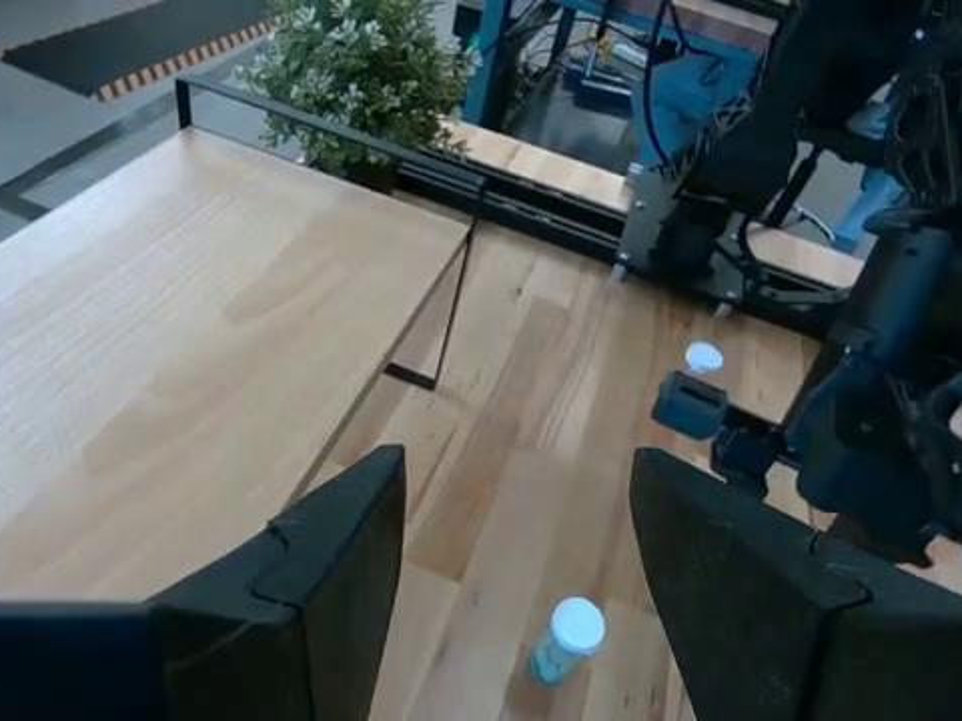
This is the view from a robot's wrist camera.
[request] What gripper opening do I need for the white cap located at (576,617)? (in inches) Tell me briefly.
[reply] 1.0in
[request] In this picture, how far from the camera is the white cap located at (576,617)? (in inches) Tell me briefly.
[reply] About 12.8in from the camera.
